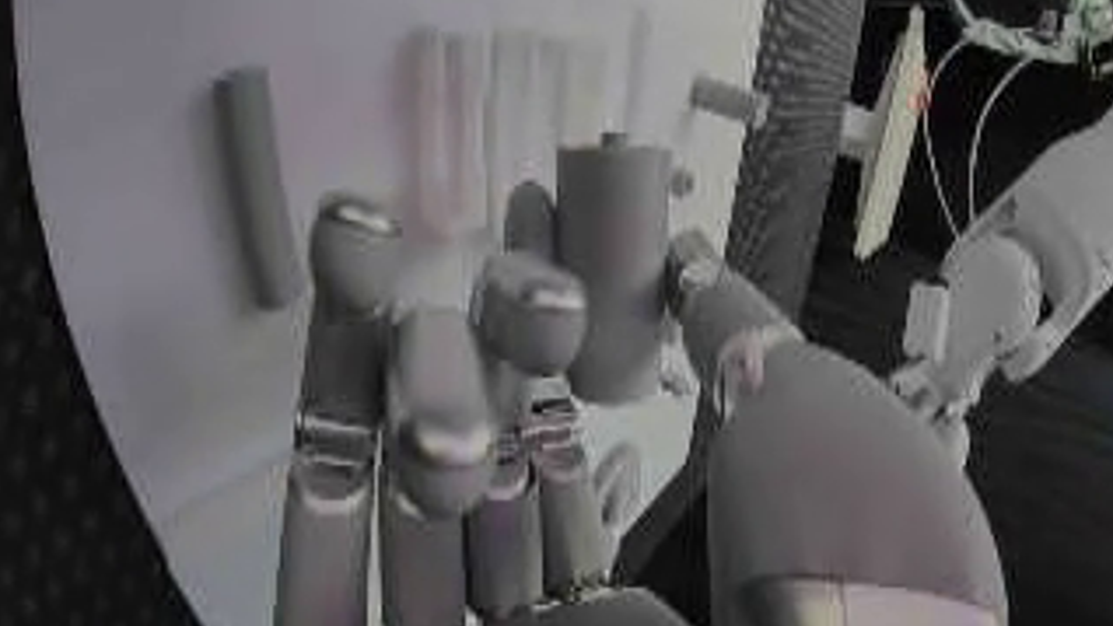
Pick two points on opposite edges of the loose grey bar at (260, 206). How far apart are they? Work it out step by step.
Physical span ≈ 5.3 cm
Opposite edges: (237, 72), (278, 309)
Span in pixels = √((278 - 237)² + (309 - 72)²) = 241 px
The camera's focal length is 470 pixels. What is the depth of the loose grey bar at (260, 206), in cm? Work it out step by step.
Depth = focal length × physical span / span in pixels = 470 × 5.3 / 241 = 10.3 cm
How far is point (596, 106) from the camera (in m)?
0.205
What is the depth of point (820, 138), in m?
0.546
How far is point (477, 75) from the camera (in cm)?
15.3
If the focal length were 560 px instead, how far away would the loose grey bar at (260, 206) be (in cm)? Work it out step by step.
Depth = focal length × physical span / span in pixels = 560 × 5.3 / 241 = 12.3 cm
